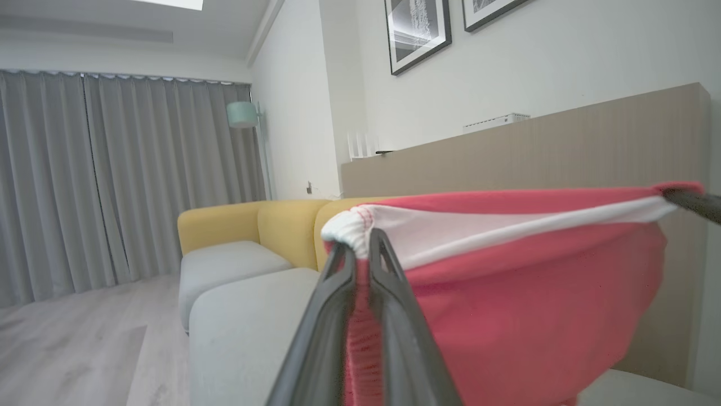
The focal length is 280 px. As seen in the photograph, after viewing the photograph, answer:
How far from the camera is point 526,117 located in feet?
3.077

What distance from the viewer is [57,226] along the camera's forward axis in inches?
93.23

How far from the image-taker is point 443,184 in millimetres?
1089

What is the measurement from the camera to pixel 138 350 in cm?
138.2

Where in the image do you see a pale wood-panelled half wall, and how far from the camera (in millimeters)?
[534,146], 789 millimeters

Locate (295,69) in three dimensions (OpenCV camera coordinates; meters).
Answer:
(-0.506, -1.137, 2.114)

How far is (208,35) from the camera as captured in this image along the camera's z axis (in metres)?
2.685

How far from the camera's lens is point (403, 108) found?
1580mm

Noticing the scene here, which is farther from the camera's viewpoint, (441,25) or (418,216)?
(441,25)

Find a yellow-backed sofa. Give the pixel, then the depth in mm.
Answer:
(225, 222), 2374 mm

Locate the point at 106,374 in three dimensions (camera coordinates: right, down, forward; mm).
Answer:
(-1167, 728, 1193)

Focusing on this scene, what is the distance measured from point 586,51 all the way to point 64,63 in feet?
12.579

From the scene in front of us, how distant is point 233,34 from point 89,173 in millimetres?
1941

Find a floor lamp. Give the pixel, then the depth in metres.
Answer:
(243,115), 2.704 metres

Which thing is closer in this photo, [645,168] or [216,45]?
[645,168]

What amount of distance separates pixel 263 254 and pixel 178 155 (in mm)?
1932

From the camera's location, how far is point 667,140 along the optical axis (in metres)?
0.551

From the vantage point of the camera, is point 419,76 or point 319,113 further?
point 319,113

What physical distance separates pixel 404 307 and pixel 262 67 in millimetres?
3304

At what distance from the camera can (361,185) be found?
5.240 feet
